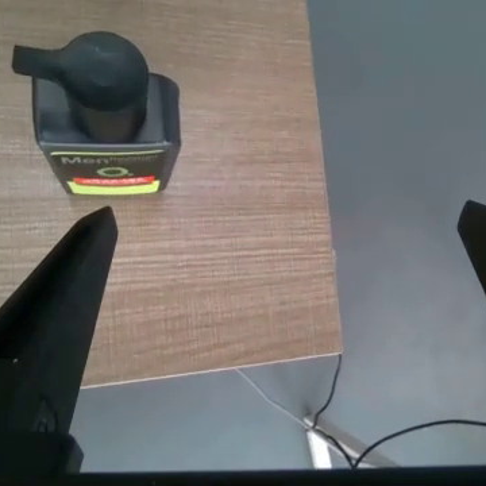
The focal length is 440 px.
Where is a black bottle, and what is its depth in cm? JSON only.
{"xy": [107, 105], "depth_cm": 16.5}
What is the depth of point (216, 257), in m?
0.303
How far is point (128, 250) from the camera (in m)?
0.287
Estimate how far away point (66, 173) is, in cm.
22.5
